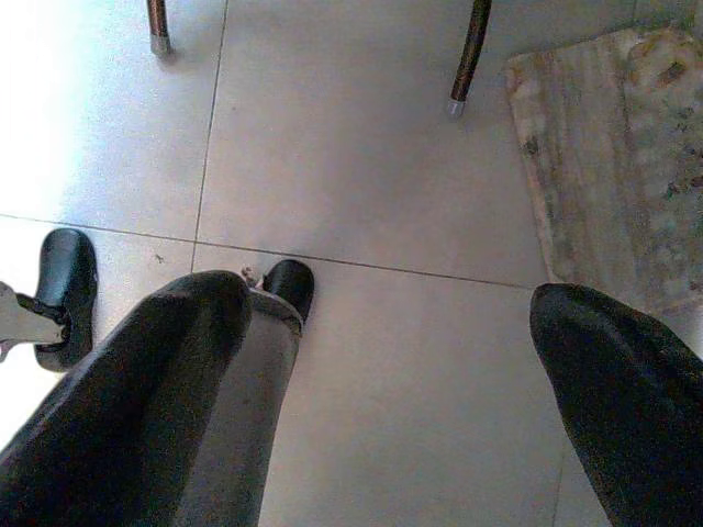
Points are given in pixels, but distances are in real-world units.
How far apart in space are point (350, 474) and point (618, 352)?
2.087 ft

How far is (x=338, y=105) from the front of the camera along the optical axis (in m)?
0.602

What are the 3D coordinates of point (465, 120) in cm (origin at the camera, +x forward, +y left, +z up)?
(61.9, -15.8, 19.4)

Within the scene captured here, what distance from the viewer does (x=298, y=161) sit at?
604 millimetres

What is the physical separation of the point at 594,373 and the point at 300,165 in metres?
0.560

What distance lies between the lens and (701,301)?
651 millimetres

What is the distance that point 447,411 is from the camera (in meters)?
0.636

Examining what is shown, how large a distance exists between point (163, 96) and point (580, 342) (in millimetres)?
631

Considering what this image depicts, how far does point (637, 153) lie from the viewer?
0.635 metres

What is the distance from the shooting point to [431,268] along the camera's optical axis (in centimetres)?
62.7

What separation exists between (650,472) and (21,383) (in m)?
0.732

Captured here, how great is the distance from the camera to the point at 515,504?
652mm

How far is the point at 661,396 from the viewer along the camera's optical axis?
6.1cm

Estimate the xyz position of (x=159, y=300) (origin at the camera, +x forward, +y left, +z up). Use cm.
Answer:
(7.7, 3.3, -0.7)

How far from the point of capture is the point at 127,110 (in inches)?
23.17

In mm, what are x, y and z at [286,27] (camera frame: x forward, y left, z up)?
(594, 88, 310)

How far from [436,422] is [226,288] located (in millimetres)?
609
